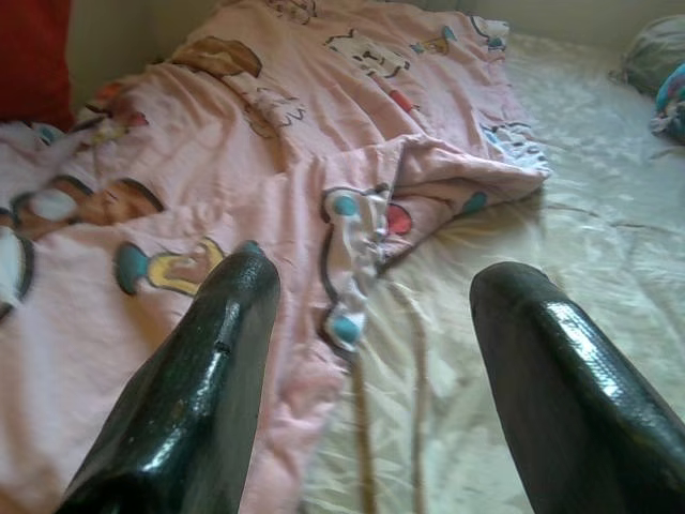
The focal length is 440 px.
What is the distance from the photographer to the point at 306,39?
894 millimetres

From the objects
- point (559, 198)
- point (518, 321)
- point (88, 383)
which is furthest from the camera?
point (559, 198)

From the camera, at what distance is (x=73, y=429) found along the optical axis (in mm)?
275

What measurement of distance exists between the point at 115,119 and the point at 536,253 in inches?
24.18

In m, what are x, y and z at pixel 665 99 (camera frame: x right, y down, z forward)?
(0.678, -0.331, 0.892)

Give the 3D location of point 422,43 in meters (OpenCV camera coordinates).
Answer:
(0.186, -0.496, 0.996)

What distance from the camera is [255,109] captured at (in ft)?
2.12

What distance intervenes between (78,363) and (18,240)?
0.13 m

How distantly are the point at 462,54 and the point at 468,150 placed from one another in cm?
41.0

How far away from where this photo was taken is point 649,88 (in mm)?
1038

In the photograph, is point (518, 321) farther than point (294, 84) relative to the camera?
No

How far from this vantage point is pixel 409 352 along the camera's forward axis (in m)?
0.42

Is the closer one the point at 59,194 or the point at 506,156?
the point at 59,194

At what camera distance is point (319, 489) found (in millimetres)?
321

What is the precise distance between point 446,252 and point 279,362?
272 mm

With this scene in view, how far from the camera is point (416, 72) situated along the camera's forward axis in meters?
0.88

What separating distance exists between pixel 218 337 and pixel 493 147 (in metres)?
0.71

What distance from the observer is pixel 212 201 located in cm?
47.0

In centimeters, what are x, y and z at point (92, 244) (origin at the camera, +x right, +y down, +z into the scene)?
(-22.5, -1.1, 38.6)

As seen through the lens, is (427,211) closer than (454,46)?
Yes

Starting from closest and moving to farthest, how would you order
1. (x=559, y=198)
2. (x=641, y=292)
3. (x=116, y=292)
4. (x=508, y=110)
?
(x=116, y=292) → (x=641, y=292) → (x=559, y=198) → (x=508, y=110)

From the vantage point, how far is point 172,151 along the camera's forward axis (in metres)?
0.54

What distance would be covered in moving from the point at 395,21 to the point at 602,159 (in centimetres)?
58.1
